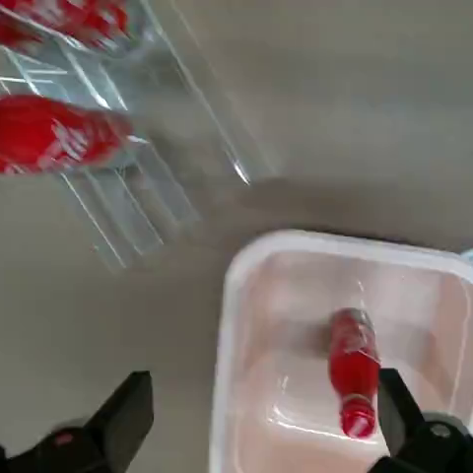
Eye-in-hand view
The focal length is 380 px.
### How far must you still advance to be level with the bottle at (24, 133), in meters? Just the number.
0.098

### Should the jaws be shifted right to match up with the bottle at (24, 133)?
no

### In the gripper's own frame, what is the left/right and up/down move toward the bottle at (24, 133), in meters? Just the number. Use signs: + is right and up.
[-0.161, 0.111]

